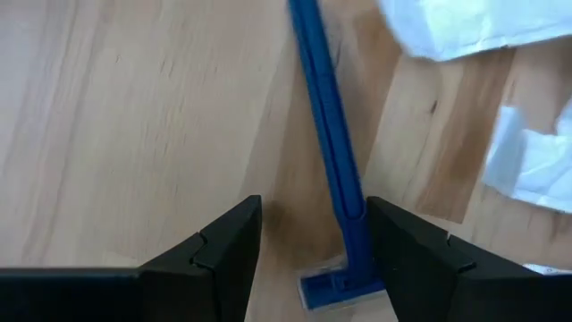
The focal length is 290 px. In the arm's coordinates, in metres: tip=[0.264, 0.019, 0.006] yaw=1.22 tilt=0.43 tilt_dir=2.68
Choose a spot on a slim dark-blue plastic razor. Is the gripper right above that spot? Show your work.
Slim dark-blue plastic razor: pixel (330, 153)
Going straight down, the gripper lands at: (314, 214)
Error right in the image ~ 0.005 m
Error up in the image ~ 0.022 m
Image right, in the arm's axes = (cos(yaw), sin(yaw)) = (cos(1.22), sin(1.22)) = (0.344, 0.939)
Image up, in the arm's axes = (-sin(yaw), cos(yaw)) = (-0.939, 0.344)
Move = error right * image right + error up * image up = 0.005 * (0.344, 0.939) + 0.022 * (-0.939, 0.344) = (-0.019, 0.012) m
New position = tip + move = (0.264, 0.019) + (-0.019, 0.012) = (0.245, 0.031) m
Distance to move = sqrt((-0.019)**2 + 0.012**2) = 0.022 m
Lined up (within 0.02 m)? 0.022 >= 0.02, so no
